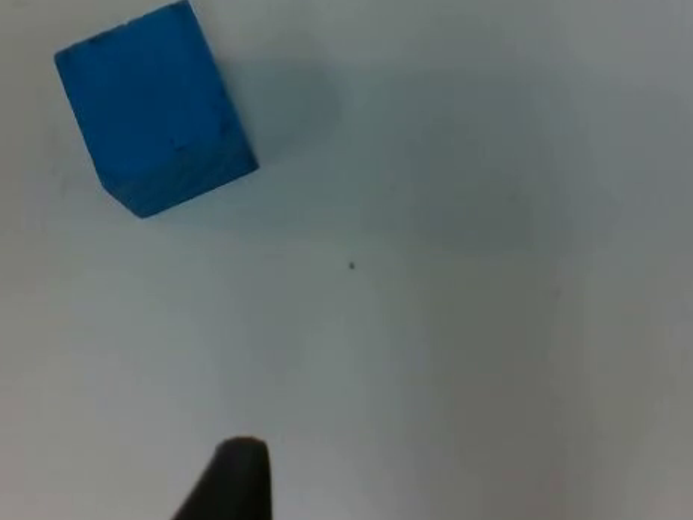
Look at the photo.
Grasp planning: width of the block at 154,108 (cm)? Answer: I'd say 4.9 cm.
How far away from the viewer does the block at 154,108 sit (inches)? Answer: It's roughly 11.6 in from the lens.
